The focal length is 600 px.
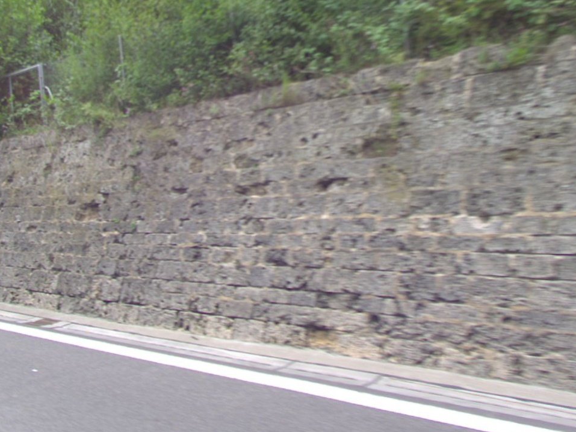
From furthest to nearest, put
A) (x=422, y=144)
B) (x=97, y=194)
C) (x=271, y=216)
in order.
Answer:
(x=97, y=194) > (x=271, y=216) > (x=422, y=144)

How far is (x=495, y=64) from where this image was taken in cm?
607

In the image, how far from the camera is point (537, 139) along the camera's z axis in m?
5.74

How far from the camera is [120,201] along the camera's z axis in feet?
29.9

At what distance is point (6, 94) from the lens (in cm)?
1275

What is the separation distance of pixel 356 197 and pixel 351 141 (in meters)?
0.68

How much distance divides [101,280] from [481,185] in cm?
561

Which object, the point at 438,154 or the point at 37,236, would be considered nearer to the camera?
the point at 438,154

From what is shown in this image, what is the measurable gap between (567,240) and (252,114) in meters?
4.09

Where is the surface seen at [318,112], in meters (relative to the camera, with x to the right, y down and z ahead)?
(0.35, -1.21, 7.29)

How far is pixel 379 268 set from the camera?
20.6 feet

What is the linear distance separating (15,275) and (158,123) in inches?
158

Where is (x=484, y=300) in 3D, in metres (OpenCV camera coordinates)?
(1.76, 0.75, 5.64)

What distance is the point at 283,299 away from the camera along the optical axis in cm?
683

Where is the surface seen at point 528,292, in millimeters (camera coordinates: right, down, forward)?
(2050, 635, 5400)

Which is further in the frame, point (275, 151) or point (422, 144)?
point (275, 151)

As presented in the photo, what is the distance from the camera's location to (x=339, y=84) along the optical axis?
7212mm

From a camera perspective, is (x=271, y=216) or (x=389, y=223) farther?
(x=271, y=216)

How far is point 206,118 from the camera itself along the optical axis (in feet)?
27.8

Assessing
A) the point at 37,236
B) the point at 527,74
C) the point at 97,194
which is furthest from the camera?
the point at 37,236

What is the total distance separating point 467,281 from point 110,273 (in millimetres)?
5274

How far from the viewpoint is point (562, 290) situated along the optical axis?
208 inches

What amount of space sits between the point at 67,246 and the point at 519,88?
7071 mm
